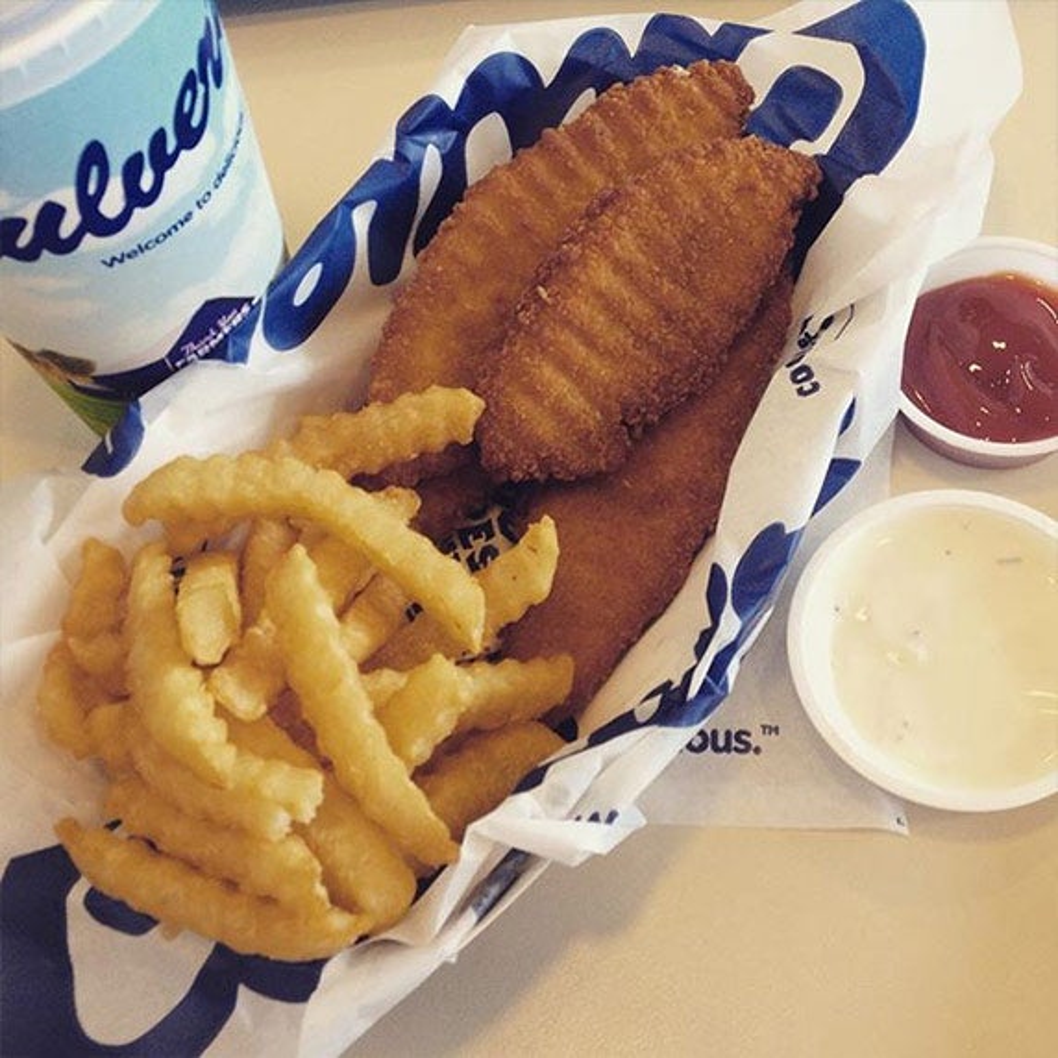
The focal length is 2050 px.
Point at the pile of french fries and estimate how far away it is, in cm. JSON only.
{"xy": [295, 687], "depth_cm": 43.3}
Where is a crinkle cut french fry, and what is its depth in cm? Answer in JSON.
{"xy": [320, 507], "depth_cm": 44.5}
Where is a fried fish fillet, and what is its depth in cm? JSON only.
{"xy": [644, 516], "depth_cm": 49.0}
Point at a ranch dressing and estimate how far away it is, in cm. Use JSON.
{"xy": [951, 648], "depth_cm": 48.2}
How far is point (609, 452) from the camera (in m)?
0.490
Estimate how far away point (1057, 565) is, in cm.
48.8
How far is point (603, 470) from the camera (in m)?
0.493
